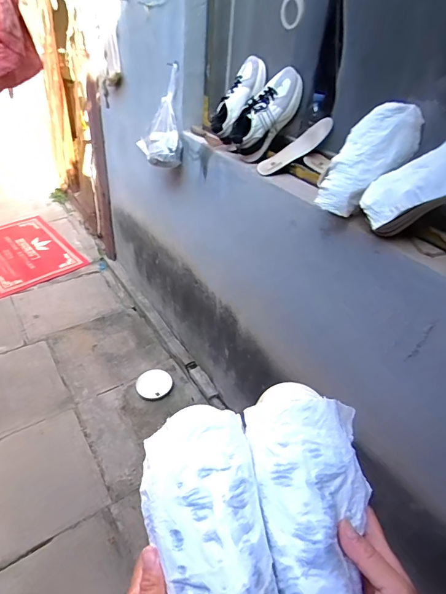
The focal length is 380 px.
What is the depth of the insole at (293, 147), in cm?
109.8
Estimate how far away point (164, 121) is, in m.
1.31
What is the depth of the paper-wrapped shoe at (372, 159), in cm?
85.1
